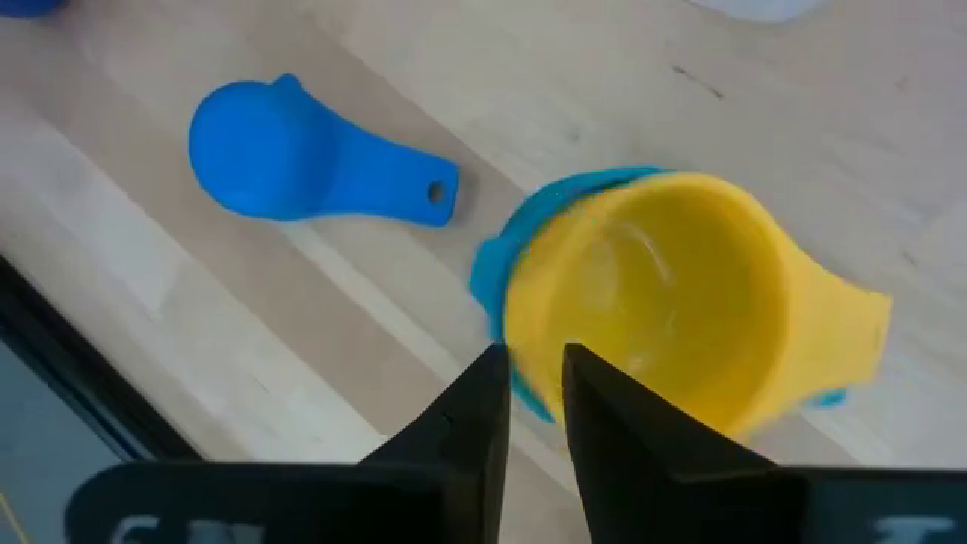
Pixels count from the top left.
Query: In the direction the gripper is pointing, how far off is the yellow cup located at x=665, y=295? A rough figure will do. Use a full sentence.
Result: The axial distance from the jaws to the yellow cup located at x=665, y=295 is 44 mm.
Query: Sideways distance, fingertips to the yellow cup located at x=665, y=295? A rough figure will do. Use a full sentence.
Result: The side offset from the fingertips to the yellow cup located at x=665, y=295 works out to 45 mm to the right.
